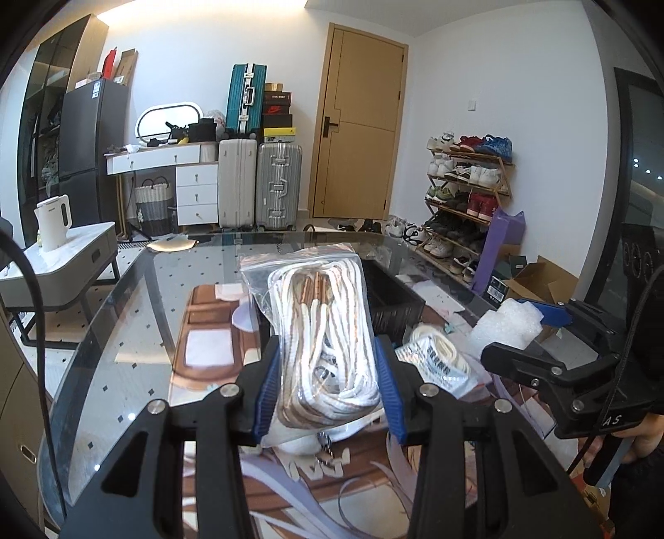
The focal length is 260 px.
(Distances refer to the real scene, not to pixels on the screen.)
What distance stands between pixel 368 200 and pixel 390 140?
717 millimetres

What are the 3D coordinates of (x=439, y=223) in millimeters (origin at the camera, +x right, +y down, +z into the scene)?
(842, -408, 1825)

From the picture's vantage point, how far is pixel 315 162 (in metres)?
2.312

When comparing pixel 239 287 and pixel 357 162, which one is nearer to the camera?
pixel 239 287

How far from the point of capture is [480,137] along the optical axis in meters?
1.476

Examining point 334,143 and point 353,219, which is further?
point 353,219

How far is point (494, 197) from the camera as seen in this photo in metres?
1.301

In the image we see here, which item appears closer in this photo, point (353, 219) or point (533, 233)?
point (533, 233)

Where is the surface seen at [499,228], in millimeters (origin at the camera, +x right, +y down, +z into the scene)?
(982, -278, 1236)

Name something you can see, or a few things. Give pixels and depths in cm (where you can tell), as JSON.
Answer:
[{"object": "foam", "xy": [506, 324], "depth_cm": 13.4}, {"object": "glass table", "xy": [124, 331]}, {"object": "bin", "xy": [394, 298]}, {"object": "shoe rack", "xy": [468, 198], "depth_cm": 153.6}]

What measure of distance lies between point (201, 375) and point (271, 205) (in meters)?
1.822

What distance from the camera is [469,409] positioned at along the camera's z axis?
0.067 m

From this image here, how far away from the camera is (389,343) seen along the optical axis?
0.108 meters

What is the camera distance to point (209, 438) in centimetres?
5.2

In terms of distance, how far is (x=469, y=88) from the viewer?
4.681ft

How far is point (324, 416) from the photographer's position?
101 millimetres

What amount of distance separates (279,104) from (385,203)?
62.69 inches

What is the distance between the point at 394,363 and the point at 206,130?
207.8cm
